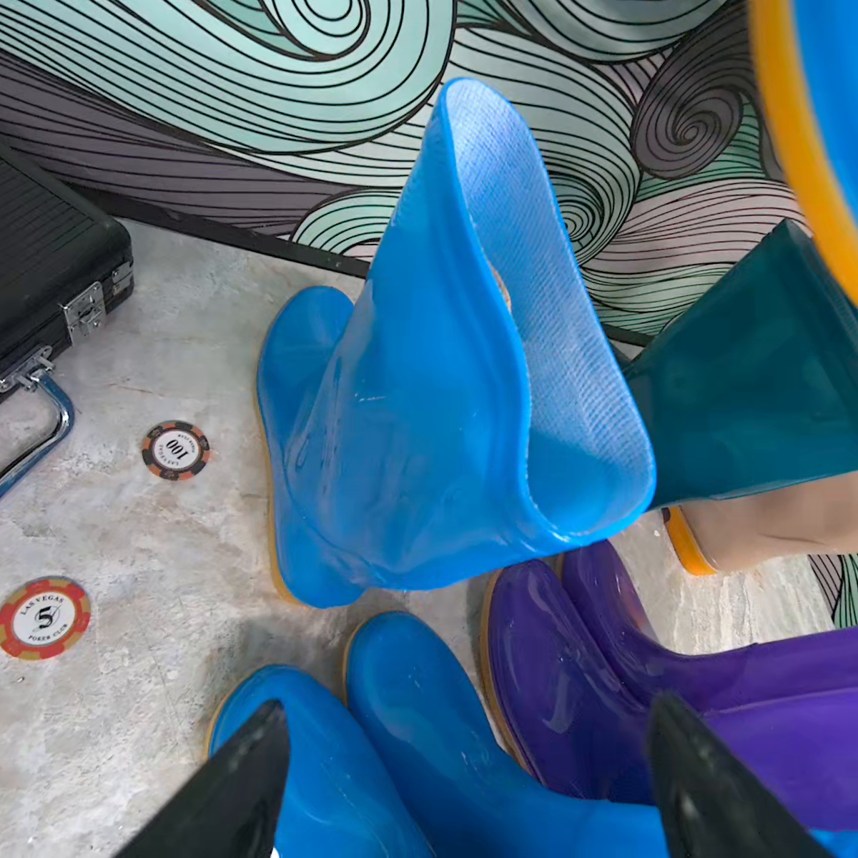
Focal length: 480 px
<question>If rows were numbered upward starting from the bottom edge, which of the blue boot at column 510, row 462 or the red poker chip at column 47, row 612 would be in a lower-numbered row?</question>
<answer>the red poker chip</answer>
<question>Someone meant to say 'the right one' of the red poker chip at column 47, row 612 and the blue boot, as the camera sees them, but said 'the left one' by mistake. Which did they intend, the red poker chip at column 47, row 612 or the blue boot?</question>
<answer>the blue boot</answer>
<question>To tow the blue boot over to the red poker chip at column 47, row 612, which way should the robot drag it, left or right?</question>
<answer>left</answer>
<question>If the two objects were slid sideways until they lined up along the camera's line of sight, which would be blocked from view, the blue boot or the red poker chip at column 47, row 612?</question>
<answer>the red poker chip</answer>
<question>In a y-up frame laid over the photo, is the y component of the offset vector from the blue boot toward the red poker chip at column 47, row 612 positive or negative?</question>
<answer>negative</answer>
